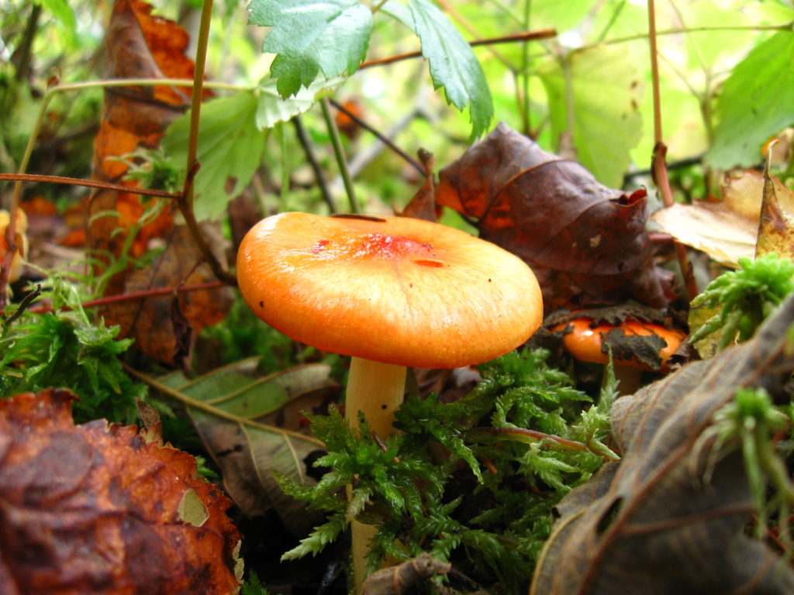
Input: Quick one: depth of the dry beech leaf at (554, 217) (cm)?
Output: 14.8
Input: Give your best guess for how wide the orange mushroom at (387, 298) is. Give it in cm.
Output: 5.1
Input: distance from the orange mushroom at (387, 298) to the dry beech leaf at (554, 217) (cm)?
Output: 5.6
Input: Can you tell me which is farther away, the orange mushroom at (387, 298) or the small orange mushroom at (624, 345)?
Output: small orange mushroom
